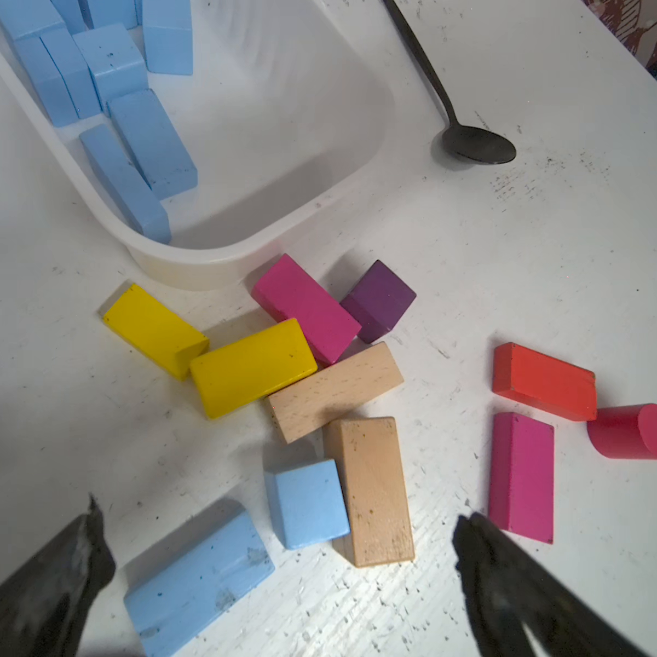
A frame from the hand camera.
**Getting the light blue block seen at (172, 605) to the blue cube seen at (306, 505) means moving it which way on screen, right or left?**
Right.

**Does a forward translation of 60 mm carry the gripper's fingertips past the point level with the light blue block seen at (172, 605)?**
Yes.

**To bring the light blue block seen at (172, 605) to the purple block seen at (380, 297), is the motion to the right or to the left in the image?**
Right.

**Considering only up and down in the image, which one takes the gripper toward the light blue block seen at (172, 605)?**
Down.

**What lateral direction in this image must the plain wooden block seen at (362, 443) travel to become aligned with the gripper?**
Left.

